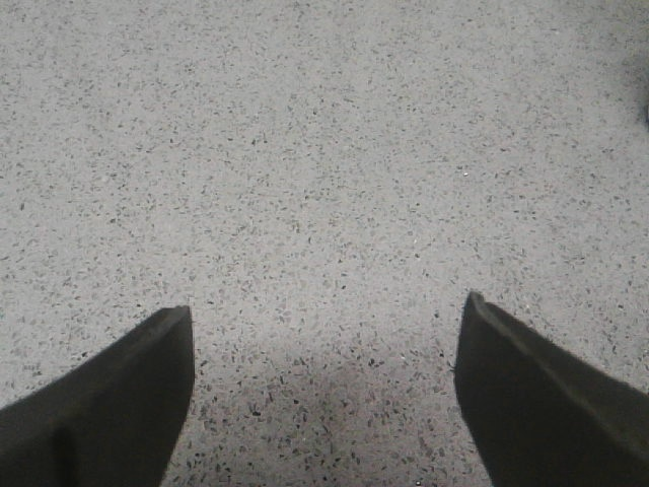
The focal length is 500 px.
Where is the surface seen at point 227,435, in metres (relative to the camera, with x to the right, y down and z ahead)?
(-0.042, 0.092, 0.213)

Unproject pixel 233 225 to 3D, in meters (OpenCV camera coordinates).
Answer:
(-0.049, 0.003, 0.265)

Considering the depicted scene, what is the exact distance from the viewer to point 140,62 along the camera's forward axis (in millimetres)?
321

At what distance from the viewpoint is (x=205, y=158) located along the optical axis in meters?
0.286

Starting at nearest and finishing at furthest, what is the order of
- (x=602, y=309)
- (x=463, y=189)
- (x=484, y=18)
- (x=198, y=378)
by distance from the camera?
1. (x=198, y=378)
2. (x=602, y=309)
3. (x=463, y=189)
4. (x=484, y=18)

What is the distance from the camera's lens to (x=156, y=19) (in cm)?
34.3

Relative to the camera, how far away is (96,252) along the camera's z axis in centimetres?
25.3

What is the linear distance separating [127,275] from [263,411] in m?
0.095

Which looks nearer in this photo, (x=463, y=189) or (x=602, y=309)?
(x=602, y=309)

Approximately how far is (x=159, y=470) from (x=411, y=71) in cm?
29.0

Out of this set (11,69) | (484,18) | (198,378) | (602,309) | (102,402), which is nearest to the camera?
(102,402)

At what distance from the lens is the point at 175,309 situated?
0.384ft

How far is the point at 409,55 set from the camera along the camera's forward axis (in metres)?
0.340

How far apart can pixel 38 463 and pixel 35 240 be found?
22.0cm

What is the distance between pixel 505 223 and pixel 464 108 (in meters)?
0.085

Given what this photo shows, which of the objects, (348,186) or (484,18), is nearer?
(348,186)

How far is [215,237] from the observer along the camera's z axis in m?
0.261

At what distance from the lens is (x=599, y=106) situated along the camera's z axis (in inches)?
12.80

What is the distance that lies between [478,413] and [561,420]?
0.103 ft

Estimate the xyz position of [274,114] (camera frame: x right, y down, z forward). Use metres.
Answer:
(-0.031, -0.066, 0.306)

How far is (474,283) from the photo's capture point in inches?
10.08

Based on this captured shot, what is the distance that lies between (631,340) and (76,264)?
10.87 inches

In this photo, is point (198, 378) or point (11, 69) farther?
point (11, 69)
